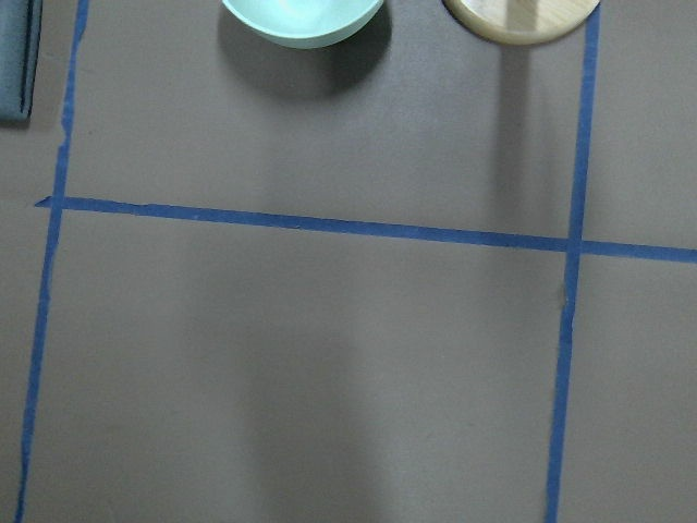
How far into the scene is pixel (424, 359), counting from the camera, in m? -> Approx. 0.378 metres.
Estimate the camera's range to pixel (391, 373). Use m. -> Approx. 0.379 metres.
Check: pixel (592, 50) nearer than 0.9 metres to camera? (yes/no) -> Yes.
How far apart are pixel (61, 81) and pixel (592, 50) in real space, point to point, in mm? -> Approx. 415 millimetres.
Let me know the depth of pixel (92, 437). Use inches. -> Approx. 15.4 inches.
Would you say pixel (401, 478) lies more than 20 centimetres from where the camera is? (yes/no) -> Yes.
